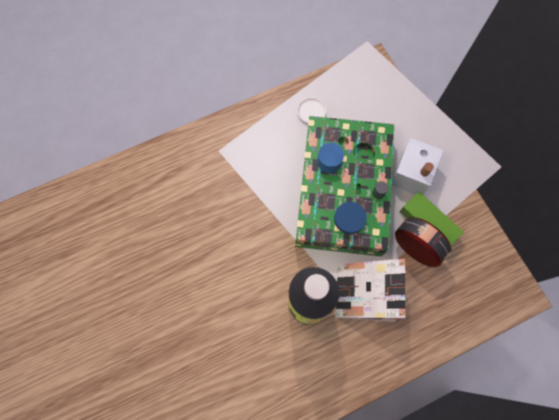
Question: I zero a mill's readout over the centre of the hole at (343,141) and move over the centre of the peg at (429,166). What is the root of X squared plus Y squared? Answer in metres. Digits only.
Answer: 0.141

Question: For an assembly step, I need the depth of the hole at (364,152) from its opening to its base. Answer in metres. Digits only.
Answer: 0.014

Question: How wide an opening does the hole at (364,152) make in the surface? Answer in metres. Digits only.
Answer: 0.036

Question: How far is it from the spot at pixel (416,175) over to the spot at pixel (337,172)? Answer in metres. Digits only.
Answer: 0.127

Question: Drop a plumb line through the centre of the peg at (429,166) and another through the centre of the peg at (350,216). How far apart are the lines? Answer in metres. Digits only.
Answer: 0.148

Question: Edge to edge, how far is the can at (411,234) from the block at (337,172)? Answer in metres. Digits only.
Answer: 0.011

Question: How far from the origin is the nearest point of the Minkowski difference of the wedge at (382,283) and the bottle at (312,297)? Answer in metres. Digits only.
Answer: 0.008

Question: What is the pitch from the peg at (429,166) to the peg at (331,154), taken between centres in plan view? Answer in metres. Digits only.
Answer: 0.155

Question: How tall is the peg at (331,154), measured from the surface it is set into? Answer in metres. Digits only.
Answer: 0.027

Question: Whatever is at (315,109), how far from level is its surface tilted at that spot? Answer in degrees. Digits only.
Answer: 0

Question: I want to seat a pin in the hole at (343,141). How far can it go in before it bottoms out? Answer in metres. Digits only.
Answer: 0.013

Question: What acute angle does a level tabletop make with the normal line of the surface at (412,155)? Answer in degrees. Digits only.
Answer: 90

